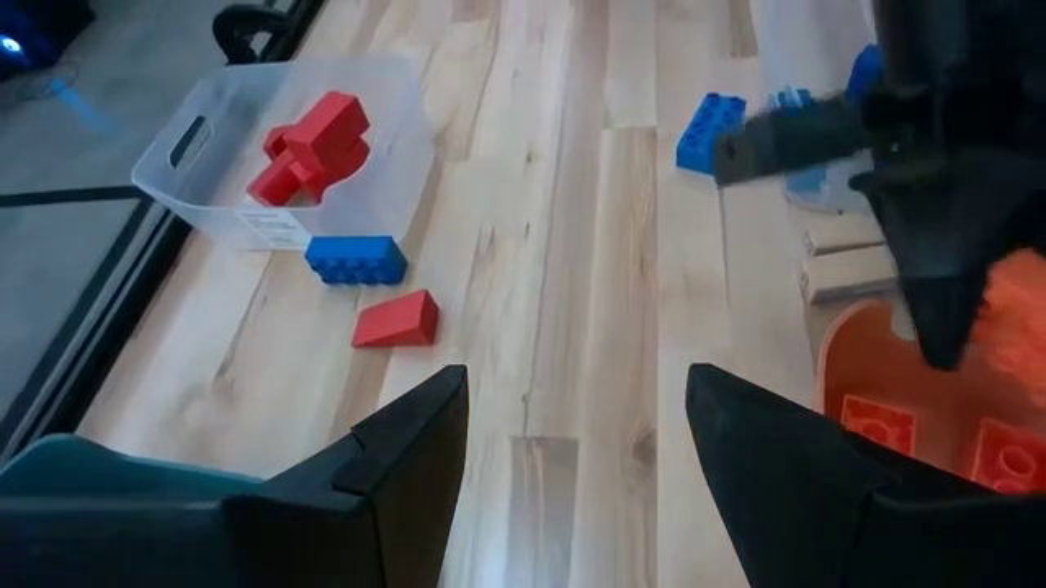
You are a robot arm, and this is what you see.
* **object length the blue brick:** 7.1 cm
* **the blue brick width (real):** 3.7 cm
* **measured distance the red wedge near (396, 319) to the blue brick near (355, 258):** 5.7 cm
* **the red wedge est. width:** 3.3 cm
